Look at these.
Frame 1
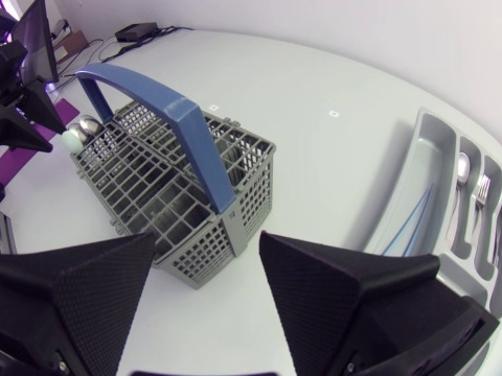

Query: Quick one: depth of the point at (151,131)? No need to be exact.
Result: About 250mm.
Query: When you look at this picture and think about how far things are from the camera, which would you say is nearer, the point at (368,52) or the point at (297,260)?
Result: The point at (297,260).
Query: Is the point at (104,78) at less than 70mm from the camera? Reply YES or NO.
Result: NO.
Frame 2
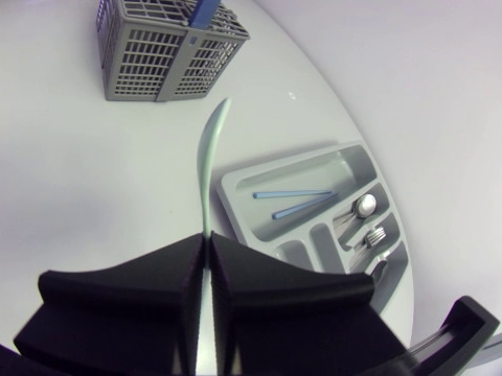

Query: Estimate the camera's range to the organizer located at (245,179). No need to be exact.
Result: About 259mm.
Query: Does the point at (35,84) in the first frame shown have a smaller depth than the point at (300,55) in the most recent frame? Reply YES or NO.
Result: YES.
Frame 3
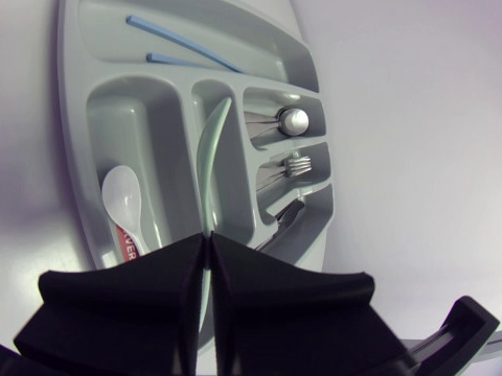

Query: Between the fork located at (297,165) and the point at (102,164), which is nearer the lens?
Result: The point at (102,164).
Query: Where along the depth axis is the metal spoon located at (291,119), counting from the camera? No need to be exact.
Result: About 328mm.
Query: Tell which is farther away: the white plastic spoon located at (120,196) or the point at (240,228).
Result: The point at (240,228).
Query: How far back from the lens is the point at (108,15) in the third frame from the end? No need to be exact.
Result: About 1000mm.
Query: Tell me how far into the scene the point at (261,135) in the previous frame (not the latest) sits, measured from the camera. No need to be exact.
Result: About 359mm.
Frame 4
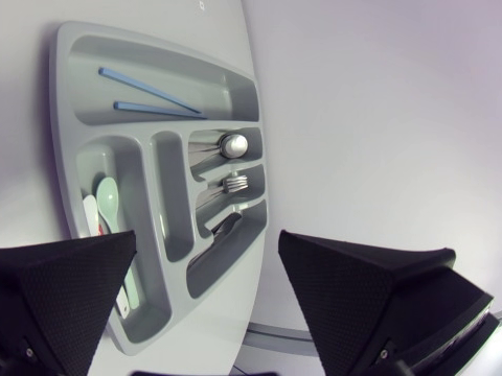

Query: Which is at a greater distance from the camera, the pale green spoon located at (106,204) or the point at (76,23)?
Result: The pale green spoon located at (106,204).
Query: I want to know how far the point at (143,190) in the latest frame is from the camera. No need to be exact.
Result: About 179mm.
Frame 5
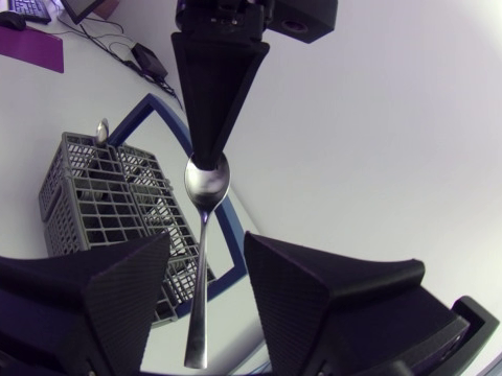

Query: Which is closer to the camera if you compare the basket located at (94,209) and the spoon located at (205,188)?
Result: The spoon.
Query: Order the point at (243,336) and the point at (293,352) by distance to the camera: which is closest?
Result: The point at (293,352).
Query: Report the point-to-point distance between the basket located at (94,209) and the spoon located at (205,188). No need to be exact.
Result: About 123mm.
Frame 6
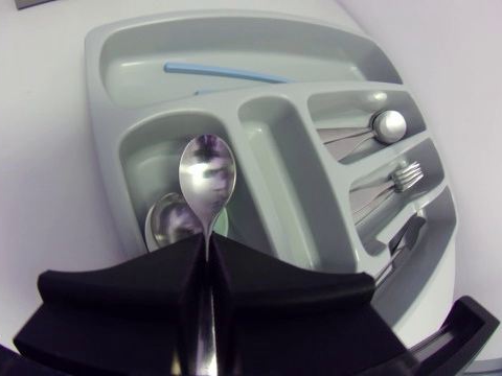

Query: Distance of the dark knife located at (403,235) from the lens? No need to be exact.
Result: About 232mm.
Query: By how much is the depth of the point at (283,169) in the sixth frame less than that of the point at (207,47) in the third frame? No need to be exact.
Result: 44mm.
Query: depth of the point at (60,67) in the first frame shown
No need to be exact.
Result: About 919mm.
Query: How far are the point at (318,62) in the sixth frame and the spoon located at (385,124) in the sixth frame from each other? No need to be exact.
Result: About 111mm.
